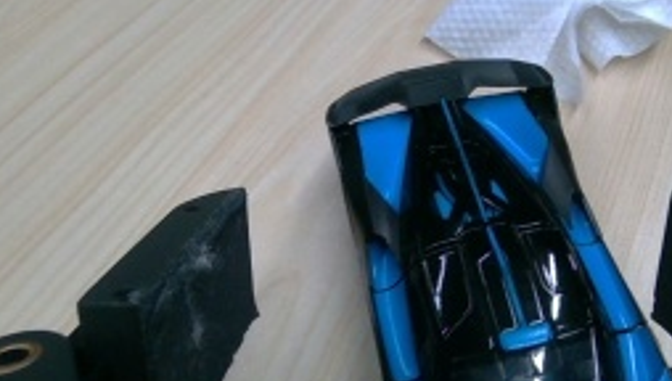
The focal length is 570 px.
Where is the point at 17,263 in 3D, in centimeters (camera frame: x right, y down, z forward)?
(-10.1, 2.3, 19.5)

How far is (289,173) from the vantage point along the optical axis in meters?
0.200

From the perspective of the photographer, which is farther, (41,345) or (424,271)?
(424,271)

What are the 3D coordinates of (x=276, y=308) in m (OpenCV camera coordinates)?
(-0.017, 0.035, 0.171)

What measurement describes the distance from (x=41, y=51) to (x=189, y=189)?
4.36 inches

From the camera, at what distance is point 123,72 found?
0.243 meters

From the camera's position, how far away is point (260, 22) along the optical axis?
0.251 m

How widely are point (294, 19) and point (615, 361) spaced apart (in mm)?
186

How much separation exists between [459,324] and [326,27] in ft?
0.504

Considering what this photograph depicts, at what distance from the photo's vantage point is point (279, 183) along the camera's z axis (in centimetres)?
19.8

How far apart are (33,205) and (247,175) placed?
7.4 cm

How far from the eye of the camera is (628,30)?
0.198 meters

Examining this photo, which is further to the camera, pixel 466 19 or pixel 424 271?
pixel 466 19

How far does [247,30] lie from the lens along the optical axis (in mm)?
249

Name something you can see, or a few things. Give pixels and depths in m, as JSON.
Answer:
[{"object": "toy car", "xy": [498, 316], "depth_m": 0.129}]

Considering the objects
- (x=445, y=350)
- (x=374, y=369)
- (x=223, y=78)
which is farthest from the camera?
(x=223, y=78)

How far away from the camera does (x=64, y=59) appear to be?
0.253 m

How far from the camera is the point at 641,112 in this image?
0.634 feet
